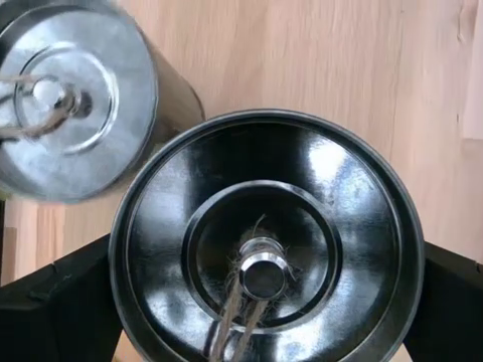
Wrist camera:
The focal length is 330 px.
| fingertip centering move for the grey metal can (centimeters; count right and up as positive) | -6, 6 |
| fingertips to the grey metal can along approach axis (centimeters) | 3 |
